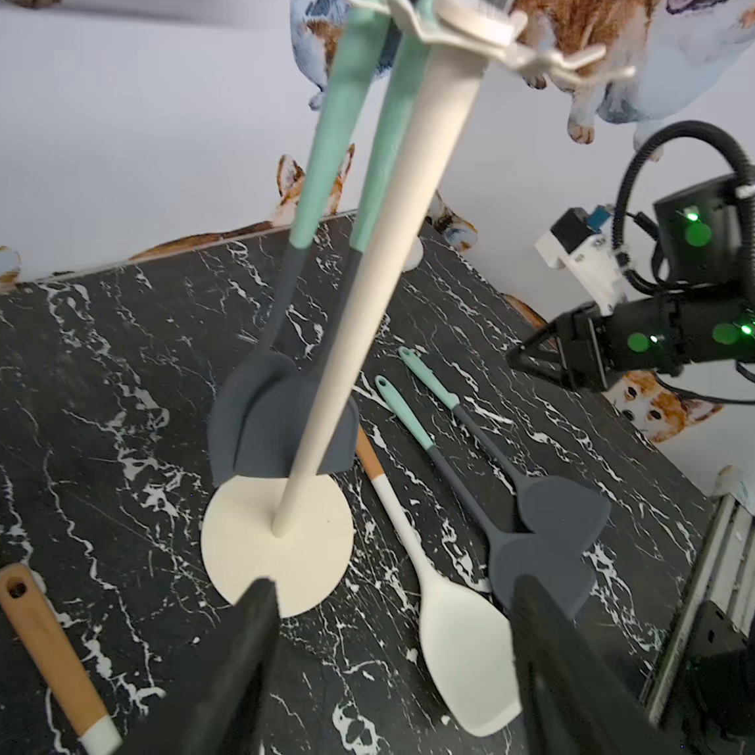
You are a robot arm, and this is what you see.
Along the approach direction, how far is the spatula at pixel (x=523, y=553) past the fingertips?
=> around 10.8 inches
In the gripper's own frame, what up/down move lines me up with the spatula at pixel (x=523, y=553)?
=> 12.4 inches down
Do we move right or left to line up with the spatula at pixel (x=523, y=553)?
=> right
